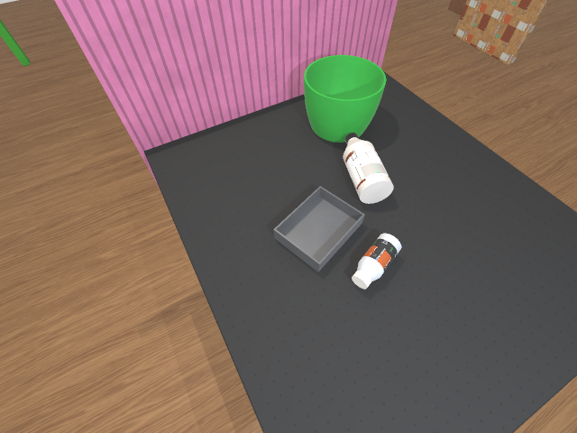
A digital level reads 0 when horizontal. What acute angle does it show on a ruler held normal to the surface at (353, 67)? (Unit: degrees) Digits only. 2
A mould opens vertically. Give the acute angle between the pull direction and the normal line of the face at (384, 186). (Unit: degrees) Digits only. 89
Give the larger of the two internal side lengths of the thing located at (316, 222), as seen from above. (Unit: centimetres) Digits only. 13
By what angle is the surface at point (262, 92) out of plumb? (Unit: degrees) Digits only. 0
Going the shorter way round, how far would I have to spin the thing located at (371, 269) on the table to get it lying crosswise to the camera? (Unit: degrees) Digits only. 49
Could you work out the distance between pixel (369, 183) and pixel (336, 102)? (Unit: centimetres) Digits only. 19
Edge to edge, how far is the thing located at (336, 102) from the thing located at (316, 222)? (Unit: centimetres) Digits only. 16
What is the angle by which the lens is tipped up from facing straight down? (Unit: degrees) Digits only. 35
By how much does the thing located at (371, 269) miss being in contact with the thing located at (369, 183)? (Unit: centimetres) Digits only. 9
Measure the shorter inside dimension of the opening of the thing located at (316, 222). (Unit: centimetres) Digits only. 10
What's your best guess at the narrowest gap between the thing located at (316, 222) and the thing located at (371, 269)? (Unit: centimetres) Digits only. 4
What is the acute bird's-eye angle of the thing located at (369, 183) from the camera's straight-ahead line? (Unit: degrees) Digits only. 10
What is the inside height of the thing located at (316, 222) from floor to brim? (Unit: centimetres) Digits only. 3
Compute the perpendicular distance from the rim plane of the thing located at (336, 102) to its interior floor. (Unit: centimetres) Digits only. 13
